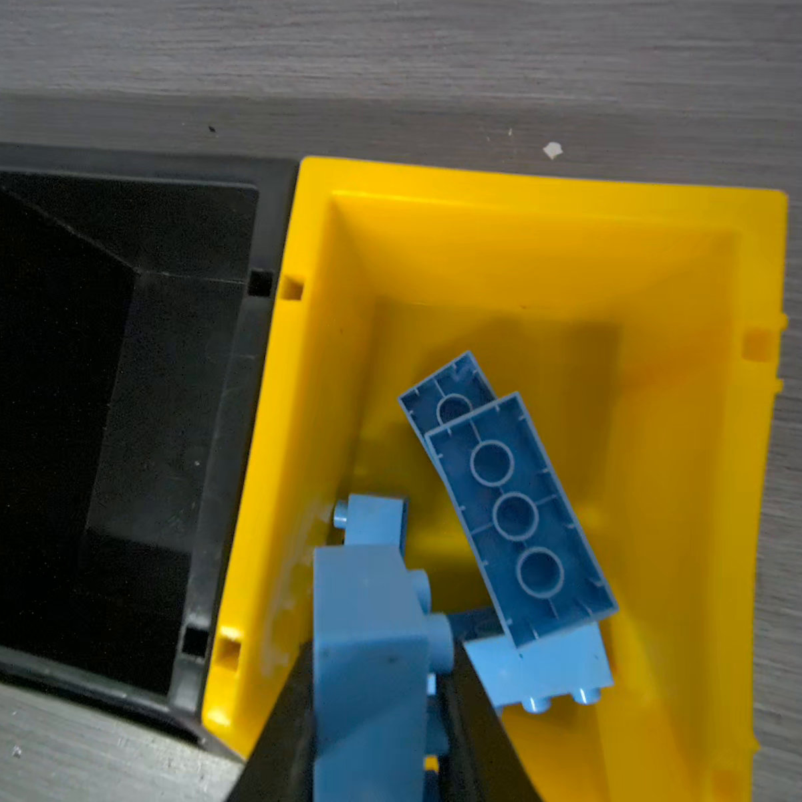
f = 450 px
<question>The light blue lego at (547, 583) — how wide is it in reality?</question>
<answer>around 31 mm</answer>
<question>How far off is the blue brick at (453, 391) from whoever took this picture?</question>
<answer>around 163 mm</answer>
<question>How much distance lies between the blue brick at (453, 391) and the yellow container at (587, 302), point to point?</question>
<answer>around 57 mm</answer>
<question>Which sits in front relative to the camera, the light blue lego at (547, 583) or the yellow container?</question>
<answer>the light blue lego</answer>
